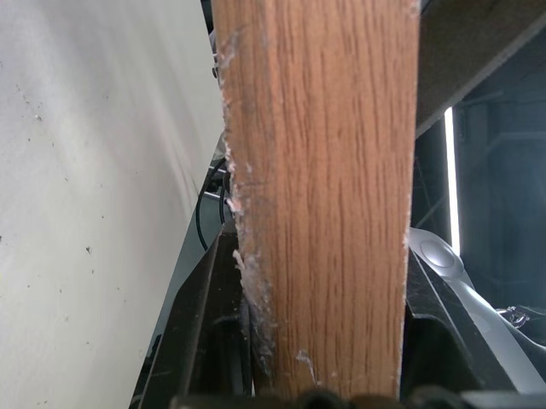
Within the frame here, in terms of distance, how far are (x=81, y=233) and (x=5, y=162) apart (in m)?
0.06

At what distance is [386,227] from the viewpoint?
53mm

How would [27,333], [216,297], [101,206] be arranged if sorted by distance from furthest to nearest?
[101,206] > [27,333] > [216,297]

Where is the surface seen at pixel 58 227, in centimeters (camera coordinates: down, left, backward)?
(1.2, 12.8, -19.8)

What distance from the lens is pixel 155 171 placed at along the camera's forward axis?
0.33m

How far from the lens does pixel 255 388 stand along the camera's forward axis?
0.06 metres

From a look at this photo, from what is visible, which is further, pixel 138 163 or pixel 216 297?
pixel 138 163

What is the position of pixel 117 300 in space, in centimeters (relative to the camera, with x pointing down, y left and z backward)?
(6.9, 11.3, -24.3)

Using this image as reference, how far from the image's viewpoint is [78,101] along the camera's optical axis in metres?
0.23

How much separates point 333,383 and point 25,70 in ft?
0.75

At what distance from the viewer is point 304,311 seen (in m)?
0.06

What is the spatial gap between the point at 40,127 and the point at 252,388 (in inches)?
7.98

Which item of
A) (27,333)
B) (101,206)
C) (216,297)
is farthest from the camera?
(101,206)

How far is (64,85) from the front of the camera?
8.58 inches

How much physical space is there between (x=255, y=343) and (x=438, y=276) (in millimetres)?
40

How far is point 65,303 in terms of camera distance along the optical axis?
0.639ft

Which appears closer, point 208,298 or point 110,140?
point 208,298

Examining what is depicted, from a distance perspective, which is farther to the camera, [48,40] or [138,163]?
[138,163]

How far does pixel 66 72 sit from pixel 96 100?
32 mm

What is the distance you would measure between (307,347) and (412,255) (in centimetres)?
3.2

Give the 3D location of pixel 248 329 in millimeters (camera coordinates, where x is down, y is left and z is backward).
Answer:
(22, 4, -60)

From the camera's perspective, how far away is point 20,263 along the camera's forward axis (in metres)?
0.17

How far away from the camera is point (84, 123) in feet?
0.76
